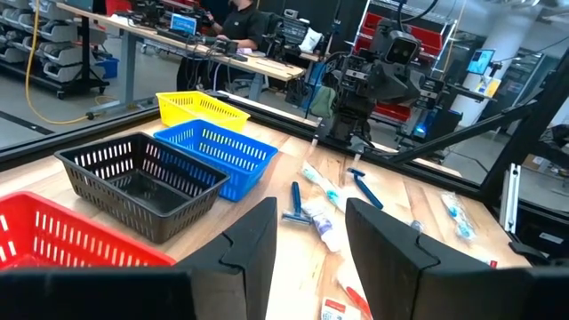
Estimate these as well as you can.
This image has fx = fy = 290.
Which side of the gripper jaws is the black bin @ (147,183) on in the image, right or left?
left

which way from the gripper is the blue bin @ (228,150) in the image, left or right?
left

